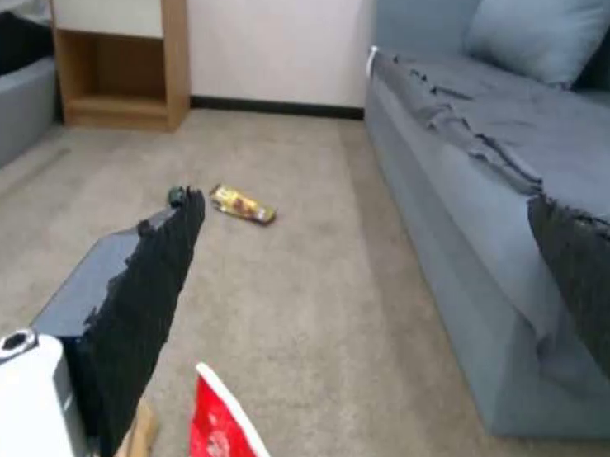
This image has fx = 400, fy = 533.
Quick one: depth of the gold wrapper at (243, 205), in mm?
1125 mm
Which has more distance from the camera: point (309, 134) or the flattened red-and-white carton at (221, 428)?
point (309, 134)
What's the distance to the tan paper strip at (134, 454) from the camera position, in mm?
535 mm
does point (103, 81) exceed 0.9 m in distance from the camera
yes
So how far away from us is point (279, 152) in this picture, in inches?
59.9 in
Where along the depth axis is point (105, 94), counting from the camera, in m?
1.679 m
